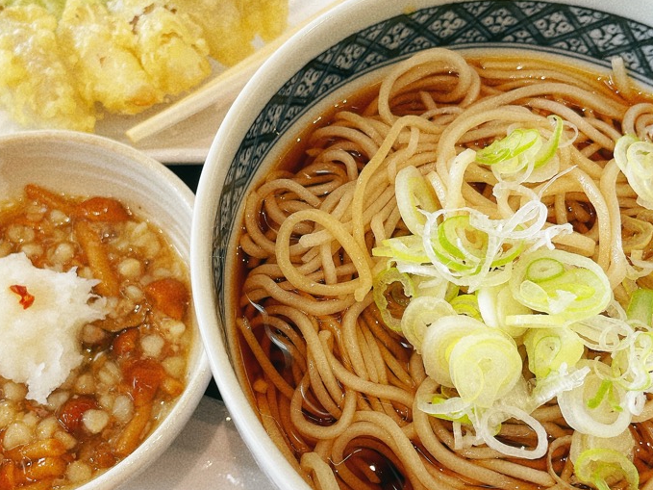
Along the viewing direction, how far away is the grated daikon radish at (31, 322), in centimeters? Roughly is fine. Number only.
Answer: 33
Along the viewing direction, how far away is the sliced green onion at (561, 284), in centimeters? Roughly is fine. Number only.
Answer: 27
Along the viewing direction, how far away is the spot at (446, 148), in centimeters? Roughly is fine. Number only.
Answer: 30
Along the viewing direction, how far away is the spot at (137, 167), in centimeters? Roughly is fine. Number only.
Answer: 35
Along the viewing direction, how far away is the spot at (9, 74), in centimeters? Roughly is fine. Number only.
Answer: 38
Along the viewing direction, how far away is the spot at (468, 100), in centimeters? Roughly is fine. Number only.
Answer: 31
